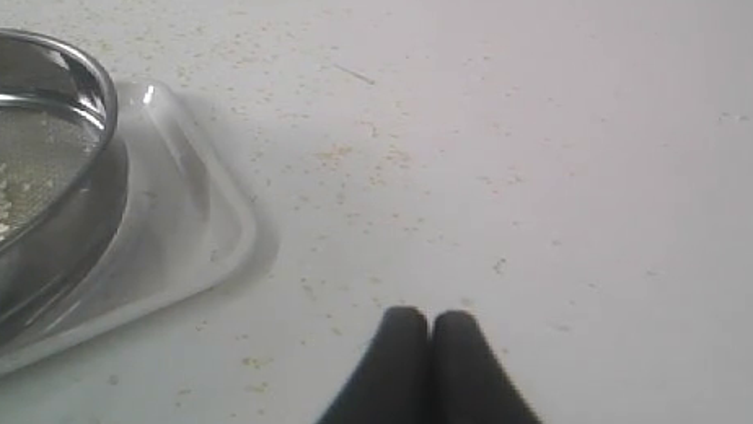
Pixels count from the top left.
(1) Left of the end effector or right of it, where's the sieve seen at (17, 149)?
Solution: left
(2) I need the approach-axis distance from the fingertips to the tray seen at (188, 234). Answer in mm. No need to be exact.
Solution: 240
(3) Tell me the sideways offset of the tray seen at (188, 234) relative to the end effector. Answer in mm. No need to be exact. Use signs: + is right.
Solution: -110
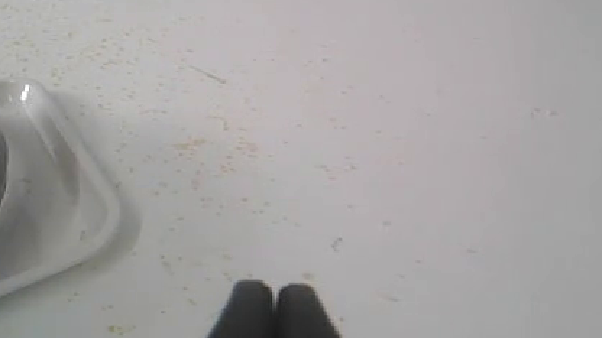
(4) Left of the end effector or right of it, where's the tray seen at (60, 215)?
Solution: left
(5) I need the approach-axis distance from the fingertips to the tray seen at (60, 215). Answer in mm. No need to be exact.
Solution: 240
